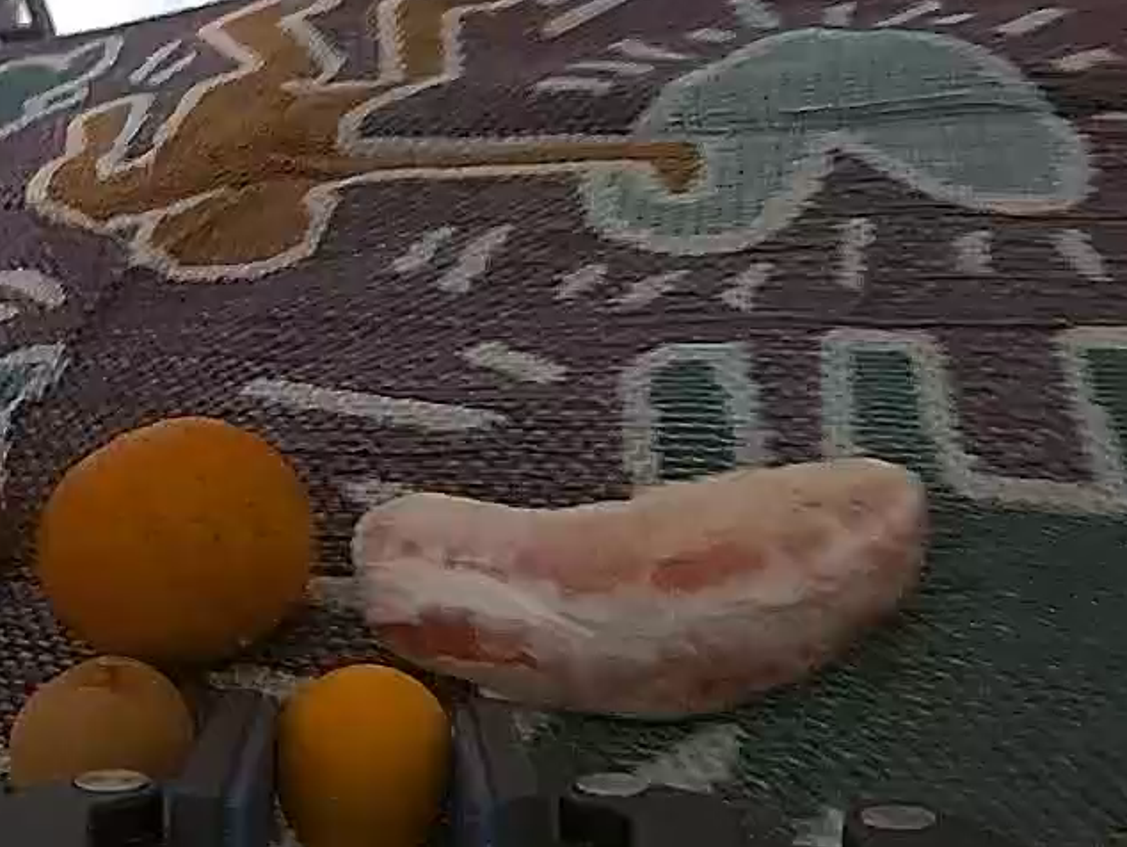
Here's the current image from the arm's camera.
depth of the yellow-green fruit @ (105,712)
Its depth is about 17.0 centimetres.
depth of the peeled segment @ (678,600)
Its depth is about 17.0 centimetres.
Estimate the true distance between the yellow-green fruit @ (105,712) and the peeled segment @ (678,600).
Just about 7.7 centimetres.
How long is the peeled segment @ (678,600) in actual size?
Around 8.0 centimetres, longest side.
